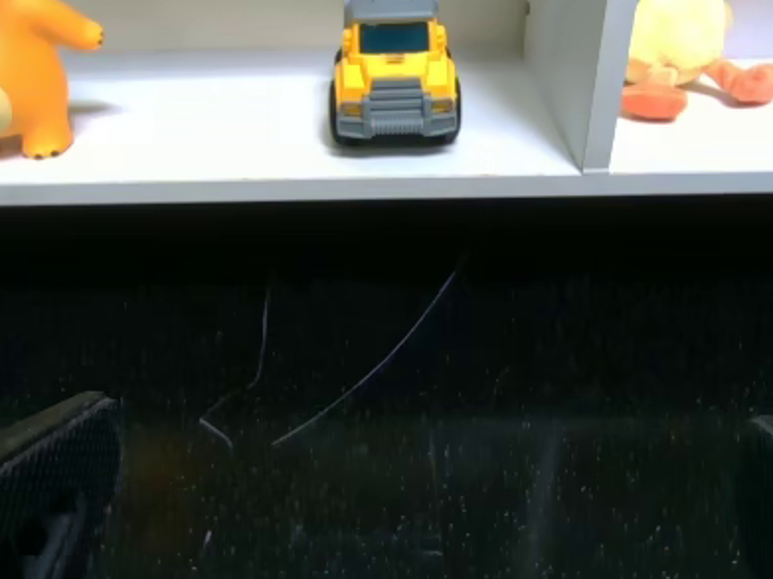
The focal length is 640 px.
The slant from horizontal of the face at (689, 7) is 61 degrees.
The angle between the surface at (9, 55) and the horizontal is 77 degrees.
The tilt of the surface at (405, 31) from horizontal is 90 degrees.
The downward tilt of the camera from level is 39 degrees.
